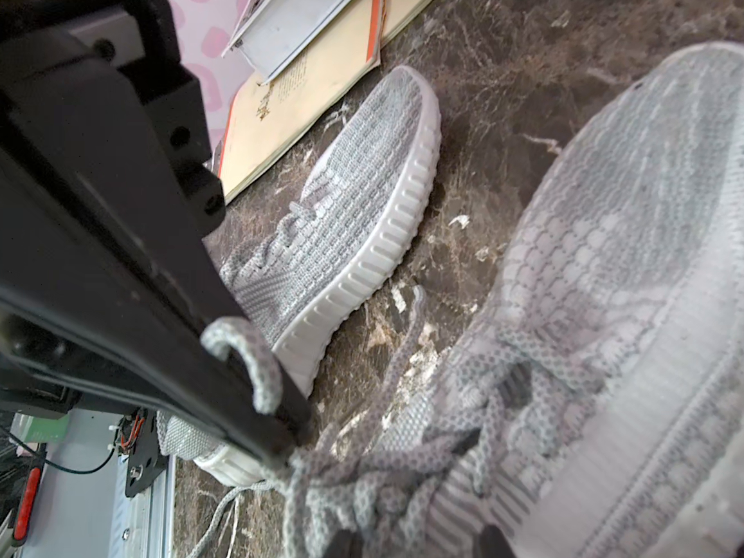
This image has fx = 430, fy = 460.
Q1. If a robot cleared objects in order of distance from the camera, farthest first, would the ribbed sole at pixel <742, 492> be cleared before the shoe at pixel <343, 237>?
A1. no

Q2. If the robot visits the ribbed sole at pixel <742, 492> first and then the shoe at pixel <343, 237>, which way does it travel between them, right or left?
A2. left

Q3. From the camera's viewpoint, would 'go left of the shoe at pixel <343, 237>' be a good hint for finding the ribbed sole at pixel <742, 492>?
A3. no

